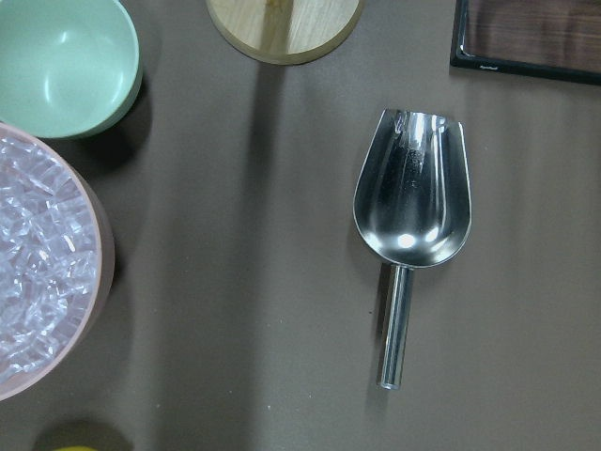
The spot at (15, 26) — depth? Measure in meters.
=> 0.366 m
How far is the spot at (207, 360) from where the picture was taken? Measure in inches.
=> 15.1 in
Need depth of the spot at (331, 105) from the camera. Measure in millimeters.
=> 402 mm
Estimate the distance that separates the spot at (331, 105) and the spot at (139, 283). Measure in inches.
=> 9.4 in
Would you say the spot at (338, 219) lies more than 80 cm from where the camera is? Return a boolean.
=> false
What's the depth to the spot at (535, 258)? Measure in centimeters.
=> 39.0 cm
